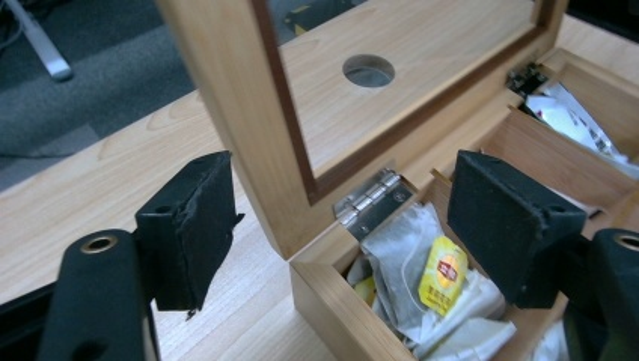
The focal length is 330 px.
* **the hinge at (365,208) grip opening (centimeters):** 2
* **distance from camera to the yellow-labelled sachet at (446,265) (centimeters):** 15
